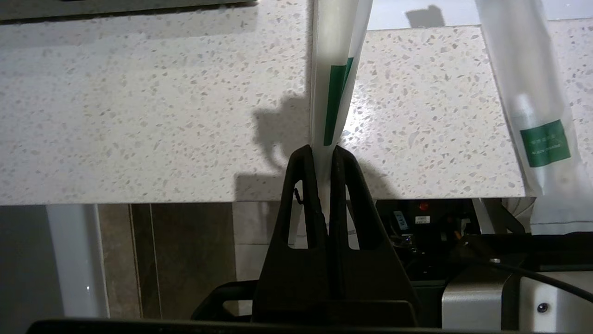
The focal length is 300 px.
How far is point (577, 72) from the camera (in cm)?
21.6
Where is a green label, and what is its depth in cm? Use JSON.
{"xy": [544, 138], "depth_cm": 20.9}
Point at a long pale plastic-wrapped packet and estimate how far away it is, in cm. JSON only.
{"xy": [538, 112], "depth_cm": 20.8}
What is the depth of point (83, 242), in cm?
51.8
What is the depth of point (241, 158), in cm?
24.5
